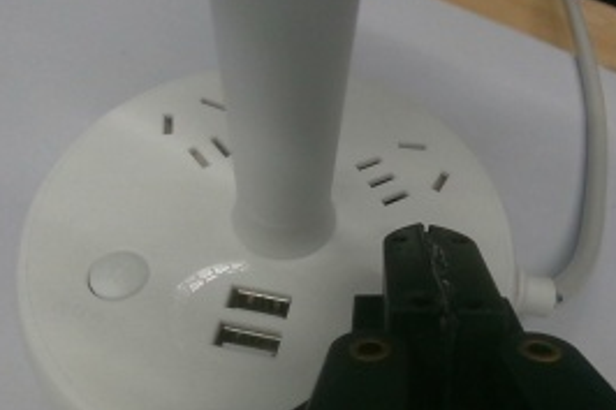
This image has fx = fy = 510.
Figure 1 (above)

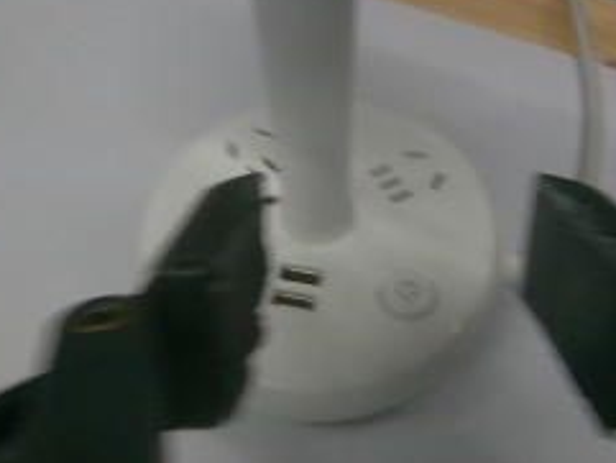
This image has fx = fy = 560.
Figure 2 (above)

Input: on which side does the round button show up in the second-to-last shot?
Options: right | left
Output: left
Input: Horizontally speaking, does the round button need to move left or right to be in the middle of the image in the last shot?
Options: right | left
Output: left
